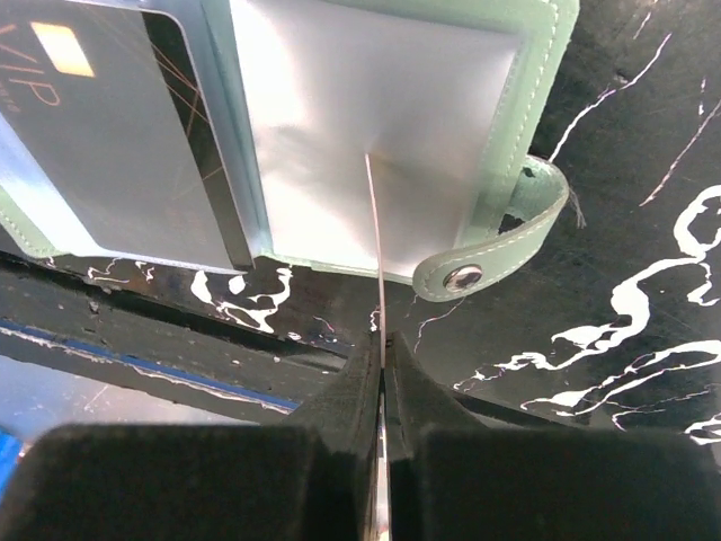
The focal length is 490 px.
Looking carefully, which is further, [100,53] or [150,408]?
[150,408]

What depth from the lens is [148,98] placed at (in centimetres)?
12.4

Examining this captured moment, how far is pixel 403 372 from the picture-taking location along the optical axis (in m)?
0.104

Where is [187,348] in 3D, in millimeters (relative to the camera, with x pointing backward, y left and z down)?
(-280, 97, 44)

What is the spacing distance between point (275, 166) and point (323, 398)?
2.84 inches

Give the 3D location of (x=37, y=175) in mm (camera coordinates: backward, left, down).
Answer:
(-160, 102, -30)

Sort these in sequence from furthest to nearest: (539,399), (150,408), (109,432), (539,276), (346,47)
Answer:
(150,408), (539,399), (539,276), (346,47), (109,432)

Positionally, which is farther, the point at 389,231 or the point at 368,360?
the point at 389,231

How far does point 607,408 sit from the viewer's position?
232 mm

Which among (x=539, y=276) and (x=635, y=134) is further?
(x=539, y=276)

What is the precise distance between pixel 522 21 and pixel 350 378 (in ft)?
0.259

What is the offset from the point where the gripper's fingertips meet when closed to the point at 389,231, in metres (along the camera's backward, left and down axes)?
(-0.003, -0.002, -0.033)

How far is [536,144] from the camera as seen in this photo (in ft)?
0.393

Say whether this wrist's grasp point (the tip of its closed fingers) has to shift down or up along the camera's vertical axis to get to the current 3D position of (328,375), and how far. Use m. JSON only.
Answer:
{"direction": "down", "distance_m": 0.038}

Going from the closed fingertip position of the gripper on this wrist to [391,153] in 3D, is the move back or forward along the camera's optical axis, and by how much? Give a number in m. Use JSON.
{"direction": "back", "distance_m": 0.022}

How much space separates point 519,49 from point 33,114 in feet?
0.422

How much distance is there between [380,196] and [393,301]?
2.41 inches

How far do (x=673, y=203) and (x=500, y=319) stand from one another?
78mm

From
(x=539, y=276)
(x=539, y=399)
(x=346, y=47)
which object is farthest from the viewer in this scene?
(x=539, y=399)

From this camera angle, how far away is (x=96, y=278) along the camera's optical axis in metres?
0.226

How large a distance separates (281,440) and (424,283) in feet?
0.277

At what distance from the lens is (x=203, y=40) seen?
0.111m

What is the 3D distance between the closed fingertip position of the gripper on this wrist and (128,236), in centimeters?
9.7

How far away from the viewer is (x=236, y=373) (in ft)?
0.969

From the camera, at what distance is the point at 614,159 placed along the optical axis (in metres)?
0.118

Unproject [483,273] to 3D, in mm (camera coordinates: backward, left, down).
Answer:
(-118, -30, 1)

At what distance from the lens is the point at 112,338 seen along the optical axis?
0.936 ft
